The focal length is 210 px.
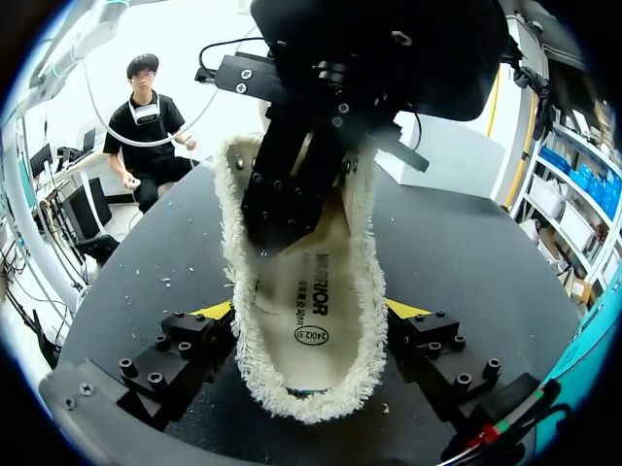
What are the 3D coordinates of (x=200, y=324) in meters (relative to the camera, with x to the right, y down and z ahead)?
(-0.046, 0.039, 0.070)

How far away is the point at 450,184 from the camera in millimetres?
335

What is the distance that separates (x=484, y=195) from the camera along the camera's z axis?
14.05 inches

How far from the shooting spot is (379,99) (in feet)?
0.25

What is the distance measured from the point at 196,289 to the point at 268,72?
0.487 ft

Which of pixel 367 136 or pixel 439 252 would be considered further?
pixel 439 252

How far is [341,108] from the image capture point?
0.08 metres

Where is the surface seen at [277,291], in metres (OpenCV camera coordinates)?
(-0.019, 0.035, 0.112)

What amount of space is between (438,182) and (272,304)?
37.1cm

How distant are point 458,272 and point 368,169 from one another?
0.15 metres

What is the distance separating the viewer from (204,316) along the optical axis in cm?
7.9

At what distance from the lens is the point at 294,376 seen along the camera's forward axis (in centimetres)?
7.7

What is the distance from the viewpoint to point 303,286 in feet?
0.37

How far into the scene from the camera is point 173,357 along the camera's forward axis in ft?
0.17

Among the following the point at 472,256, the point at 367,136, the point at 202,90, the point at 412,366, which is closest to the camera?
the point at 412,366

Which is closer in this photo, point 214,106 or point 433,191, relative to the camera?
point 433,191

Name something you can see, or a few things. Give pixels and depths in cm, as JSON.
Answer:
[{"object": "shoe", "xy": [311, 320], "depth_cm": 10.0}]

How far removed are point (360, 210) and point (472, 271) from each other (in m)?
0.17
